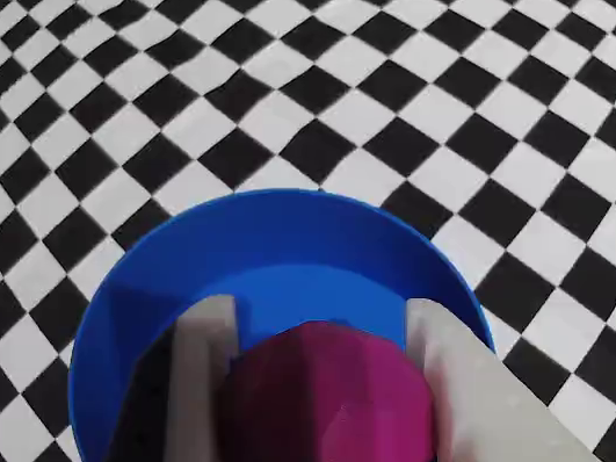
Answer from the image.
deeper object, the surface at <12, 185> vs the surface at <11, 329> = the surface at <12, 185>
sensor-to-open blue box @ <118, 319> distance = 162mm
distance camera to the surface at <201, 230> = 167mm
the surface at <13, 403> vs the surface at <80, 208> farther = the surface at <80, 208>
depth of the surface at <6, 138> = 235mm
the surface at <586, 22> distance from lens = 241mm
